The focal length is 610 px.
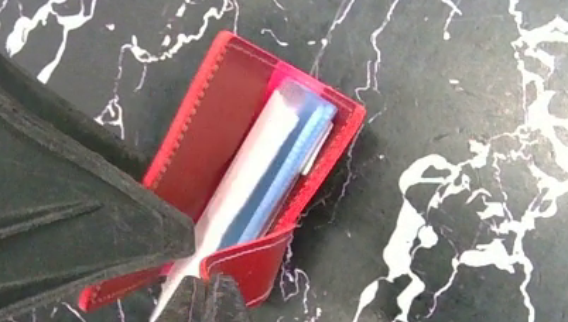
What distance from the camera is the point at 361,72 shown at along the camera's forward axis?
25.2cm

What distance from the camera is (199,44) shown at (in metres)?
0.277

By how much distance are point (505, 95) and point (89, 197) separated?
6.05 inches

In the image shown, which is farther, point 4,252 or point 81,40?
point 81,40

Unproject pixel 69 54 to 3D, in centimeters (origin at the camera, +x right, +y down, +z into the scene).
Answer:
(-10.6, -5.2, 30.1)

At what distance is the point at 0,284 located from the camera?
0.163m

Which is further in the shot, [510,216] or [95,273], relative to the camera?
[510,216]

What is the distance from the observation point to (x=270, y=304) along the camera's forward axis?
259 millimetres

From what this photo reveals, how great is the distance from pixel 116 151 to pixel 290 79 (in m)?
0.073

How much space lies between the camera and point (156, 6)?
28.6 centimetres

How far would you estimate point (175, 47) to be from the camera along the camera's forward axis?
28.1 centimetres

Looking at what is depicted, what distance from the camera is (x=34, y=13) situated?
310 millimetres

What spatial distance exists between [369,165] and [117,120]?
12.2 cm

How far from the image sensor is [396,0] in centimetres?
24.9

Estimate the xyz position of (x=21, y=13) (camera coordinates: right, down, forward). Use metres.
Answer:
(-0.135, -0.076, 0.312)

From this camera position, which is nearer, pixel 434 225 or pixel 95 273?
pixel 95 273

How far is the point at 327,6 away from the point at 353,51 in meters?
0.022

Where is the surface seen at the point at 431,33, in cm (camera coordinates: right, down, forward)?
(5.6, -4.8, 24.4)

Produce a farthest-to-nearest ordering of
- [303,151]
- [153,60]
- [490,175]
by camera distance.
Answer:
[153,60]
[490,175]
[303,151]

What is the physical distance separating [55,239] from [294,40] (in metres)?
0.137

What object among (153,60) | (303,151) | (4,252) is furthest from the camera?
(153,60)

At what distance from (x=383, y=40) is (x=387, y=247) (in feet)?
0.269

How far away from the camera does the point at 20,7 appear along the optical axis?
1.027 feet
